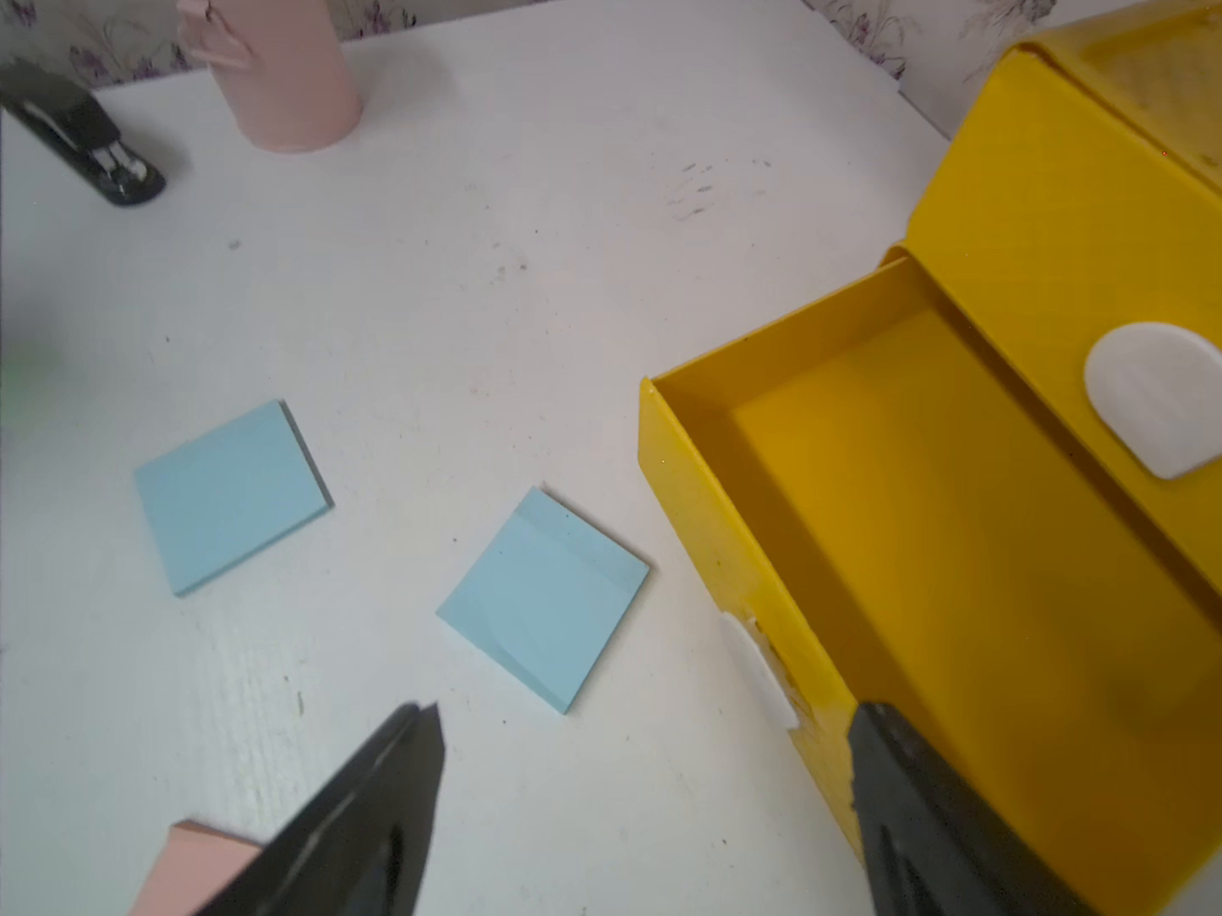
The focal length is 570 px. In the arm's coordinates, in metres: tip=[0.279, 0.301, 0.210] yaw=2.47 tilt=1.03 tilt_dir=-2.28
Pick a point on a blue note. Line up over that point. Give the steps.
Blue note: at (542, 597)
Where the gripper would land: (612, 775)
Gap right in the image ≈ -0.038 m
Gap up in the image ≈ 0.072 m
Image right, in the arm's axes = (cos(yaw), sin(yaw)) = (cos(2.47), sin(2.47)) = (-0.783, 0.622)
Image up, in the arm's axes = (-sin(yaw), cos(yaw)) = (-0.622, -0.783)
Move = gap right × image right + gap up × image up = -0.038 × (-0.783, 0.622) + 0.072 × (-0.622, -0.783) = (-0.015, -0.080) m
New position = tip + move = (0.279, 0.301) + (-0.015, -0.080) = (0.264, 0.221) m
Length of the move = √((-0.015)² + (-0.080)²) = 0.081 m
Lined up to begin with (within 0.02 m)? 0.081 ≥ 0.02, so no
